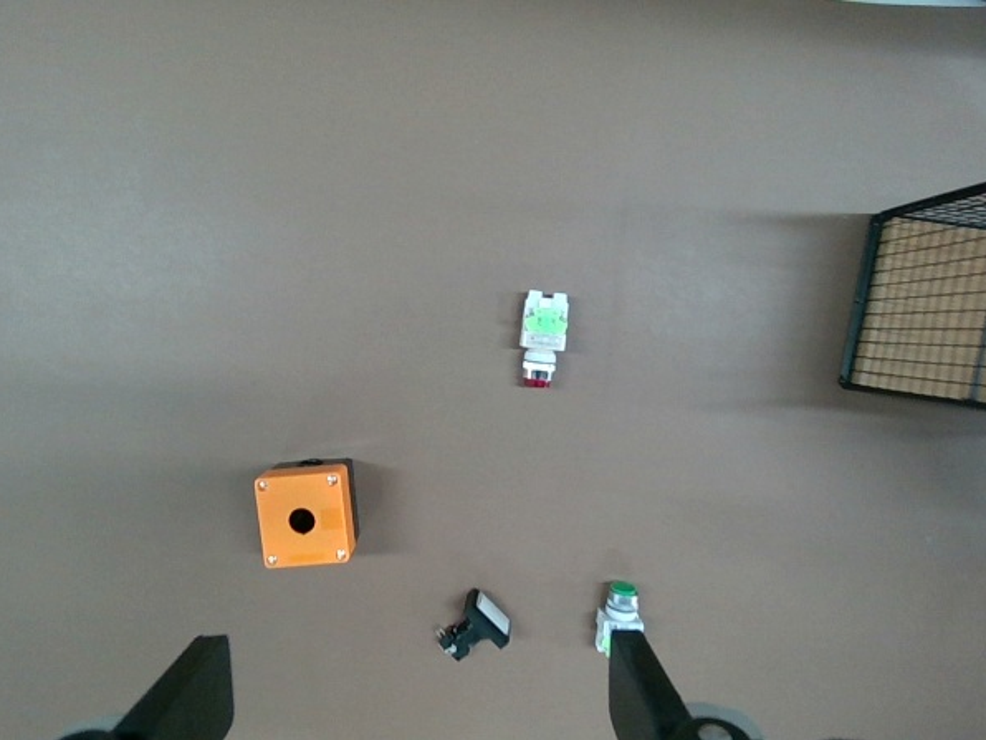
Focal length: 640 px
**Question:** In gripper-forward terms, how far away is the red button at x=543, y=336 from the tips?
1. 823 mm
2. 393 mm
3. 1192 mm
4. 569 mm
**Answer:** 2.

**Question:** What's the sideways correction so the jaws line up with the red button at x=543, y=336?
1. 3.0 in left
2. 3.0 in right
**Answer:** 2.

